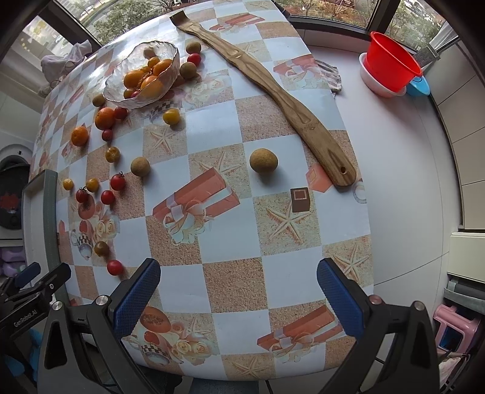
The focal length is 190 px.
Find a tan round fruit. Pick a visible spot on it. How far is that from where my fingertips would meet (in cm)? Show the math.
Where the fingertips would meet: pixel (239, 258), depth: about 12.9 cm
Tan round fruit: pixel (263, 160), depth: about 17.5 cm
Ahead = object depth - fingertip depth = 17.5 - 12.9 = 4.6 cm
Right of the fingertips: about 2.4 cm
Down from the fingertips: about -8.1 cm
Total distance = sqrt(ahead^2 + right^2 + down^2) = sqrt(4.6^2 + 2.4^2 + (-8.1)^2) = 9.6 cm
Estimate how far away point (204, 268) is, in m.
0.199
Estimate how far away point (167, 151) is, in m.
0.214
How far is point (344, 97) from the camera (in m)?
0.703
